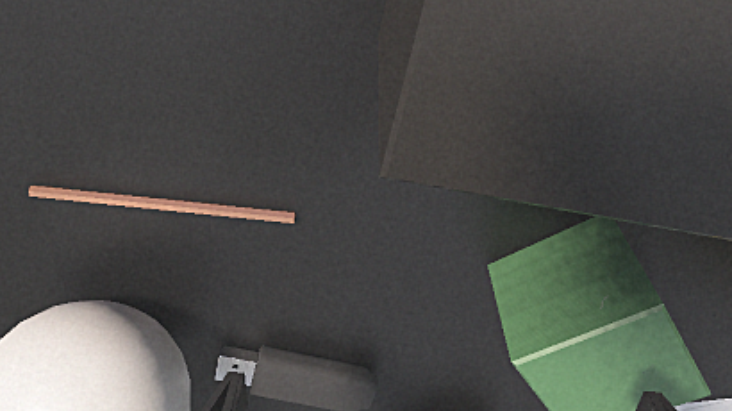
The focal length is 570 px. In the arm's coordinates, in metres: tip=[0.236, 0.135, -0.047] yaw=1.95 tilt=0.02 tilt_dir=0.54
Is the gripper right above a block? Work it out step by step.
Block: at (590, 327)
Spot straight below the gripper: (423, 238)
Offset right in the image ≈ 0.034 m
Offset up in the image ≈ 0.002 m
Image right, in the arm's axes = (cos(yaw), sin(yaw)) = (cos(1.95), sin(1.95)) = (-0.370, 0.929)
Image up, in the arm's axes = (-sin(yaw), cos(yaw)) = (-0.929, -0.370)
Move = offset right × image right + offset up × image up = 0.034 × (-0.370, 0.929) + 0.002 × (-0.929, -0.370) = (-0.014, 0.031) m
Goal = tip + move = (0.236, 0.135) + (-0.014, 0.031) = (0.222, 0.166) m
Distance to move = √((-0.014)² + 0.031²) = 0.034 m
Lined up (within 0.02 m)? 0.034 ≥ 0.02, so no
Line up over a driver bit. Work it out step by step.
Driver bit: at (161, 204)
Spot straight below the gripper: (423, 238)
Offset right in the image ≈ -0.069 m
Offset up in the image ≈ 0.009 m
Image right, in the arm's axes = (cos(yaw), sin(yaw)) = (cos(1.95), sin(1.95)) = (-0.370, 0.929)
Image up, in the arm's axes = (-sin(yaw), cos(yaw)) = (-0.929, -0.370)
Move = offset right × image right + offset up × image up = -0.069 × (-0.370, 0.929) + 0.009 × (-0.929, -0.370) = (0.017, -0.067) m
Goal = tip + move = (0.236, 0.135) + (0.017, -0.067) = (0.253, 0.068) m
Distance to move = √(0.017² + (-0.067)²) = 0.069 m
Already lined up (within 0.02 m)? 0.069 ≥ 0.02, so no
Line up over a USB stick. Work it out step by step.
USB stick: at (300, 377)
Spot straight below the gripper: (423, 238)
Offset right in the image ≈ -0.034 m
Offset up in the image ≈ -0.051 m
Image right, in the arm's axes = (cos(yaw), sin(yaw)) = (cos(1.95), sin(1.95)) = (-0.370, 0.929)
Image up, in the arm's axes = (-sin(yaw), cos(yaw)) = (-0.929, -0.370)
Move = offset right × image right + offset up × image up = -0.034 × (-0.370, 0.929) + (-0.051) × (-0.929, -0.370) = (0.060, -0.013) m
Goal = tip + move = (0.236, 0.135) + (0.060, -0.013) = (0.296, 0.122) m
Distance to move = √(0.060² + (-0.013)²) = 0.061 m
Already lined up (within 0.02 m)? 0.061 ≥ 0.02, so no
